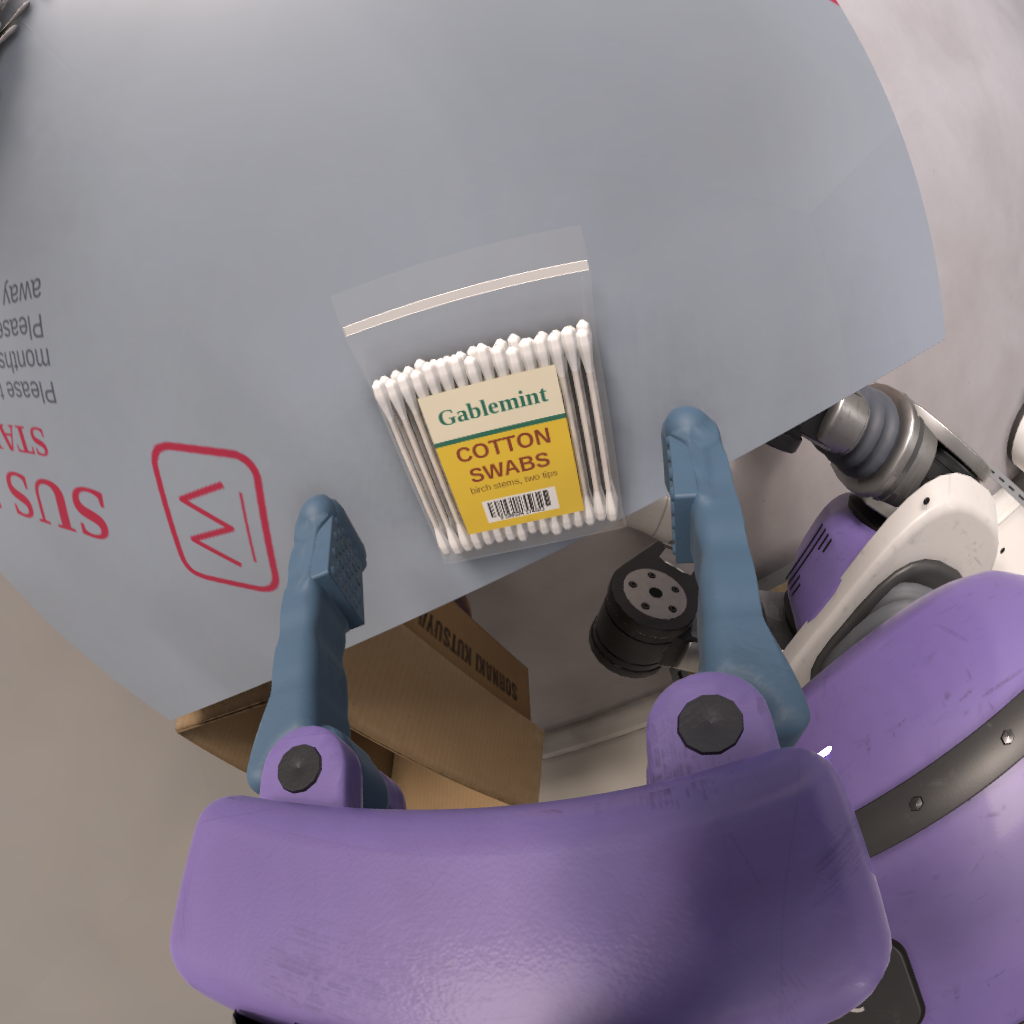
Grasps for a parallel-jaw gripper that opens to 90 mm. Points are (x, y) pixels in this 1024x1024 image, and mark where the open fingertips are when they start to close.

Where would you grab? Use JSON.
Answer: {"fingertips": [[385, 473], [629, 416]]}

